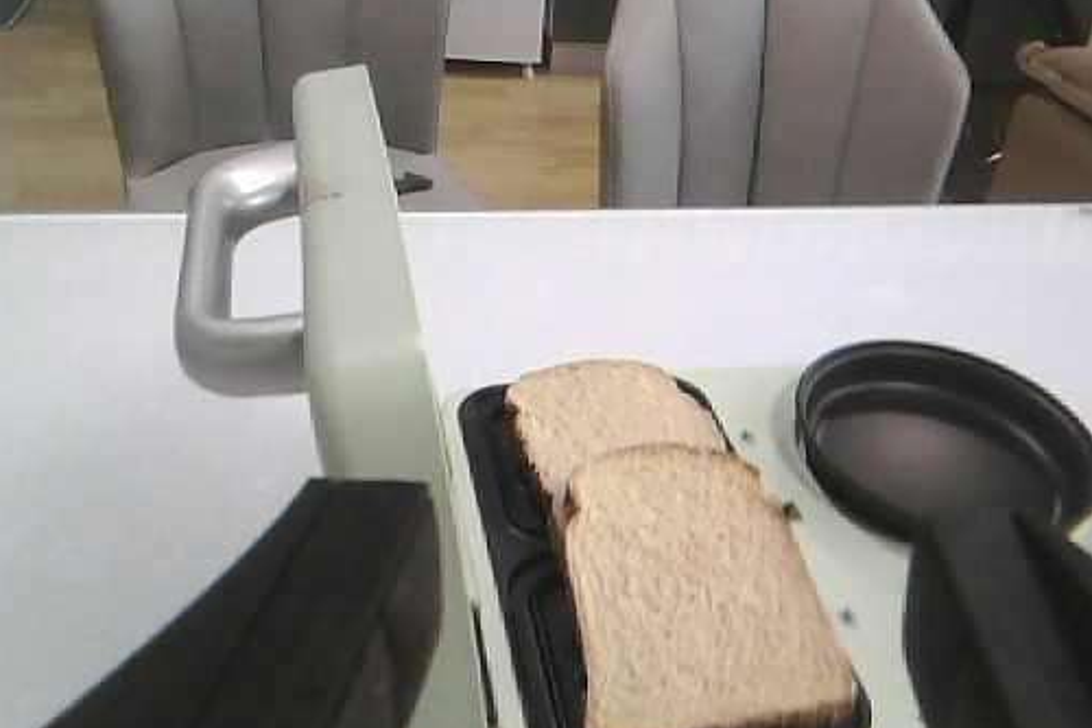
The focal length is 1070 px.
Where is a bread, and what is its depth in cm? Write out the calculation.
Location: (708, 639)
Edge pixels: (576, 607), (810, 575)
Span in the image = √((810 − 576)² + (607 − 575)²) = 236 px
Physical span ≈ 10.1 cm
Distance = focal length × physical span ÷ span in the image = 1070 × 10.1 ÷ 236 = 45.8 cm
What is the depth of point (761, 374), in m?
0.62
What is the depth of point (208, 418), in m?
0.62
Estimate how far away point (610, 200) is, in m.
1.33
